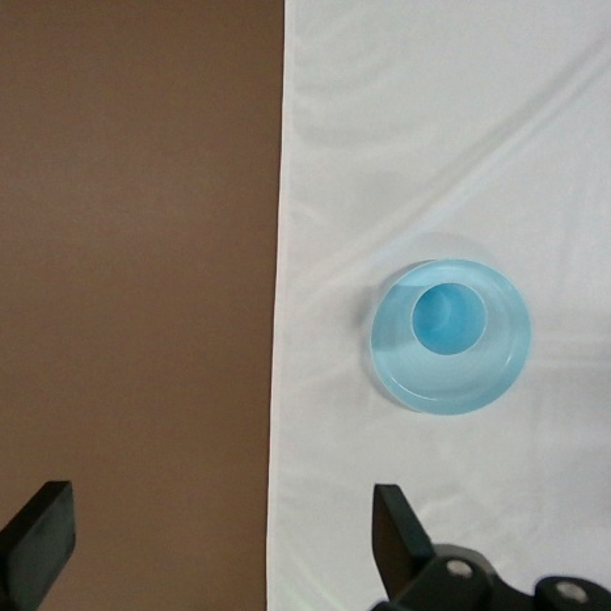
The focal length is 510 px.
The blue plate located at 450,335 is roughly 18.5cm across.
